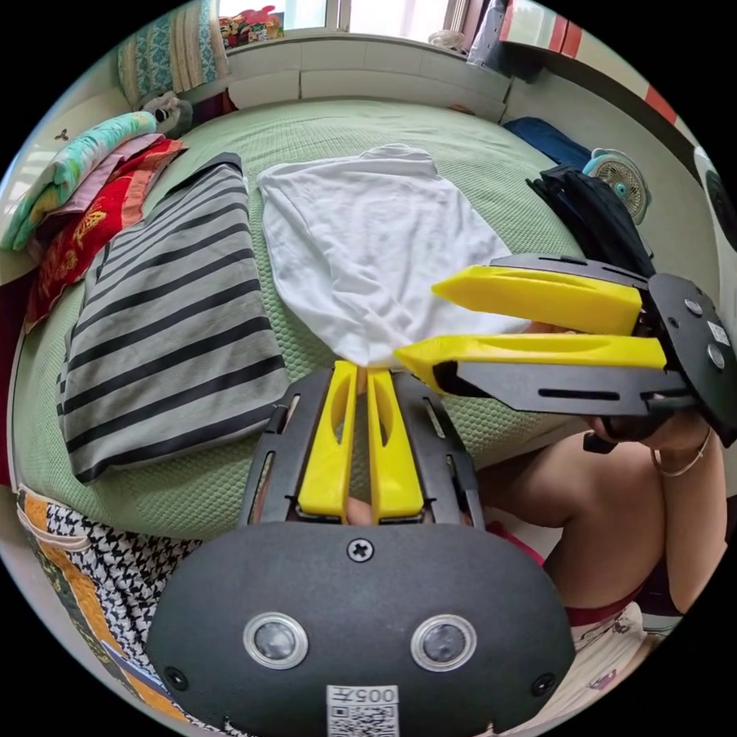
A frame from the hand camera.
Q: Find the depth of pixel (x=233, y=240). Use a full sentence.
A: From the lens, pixel (x=233, y=240) is about 198mm away.
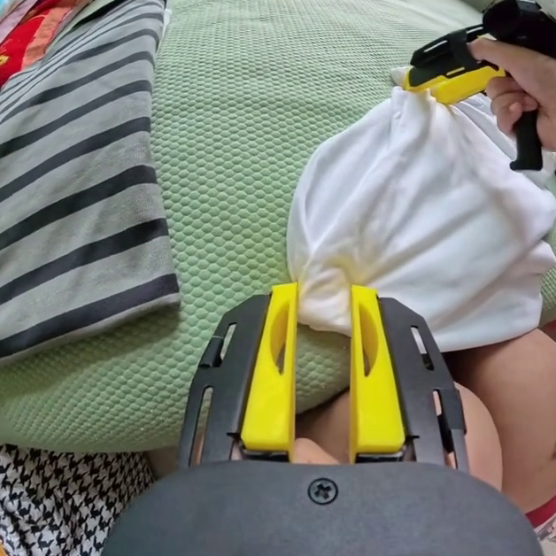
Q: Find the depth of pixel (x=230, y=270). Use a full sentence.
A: From the lens, pixel (x=230, y=270) is about 183mm away.
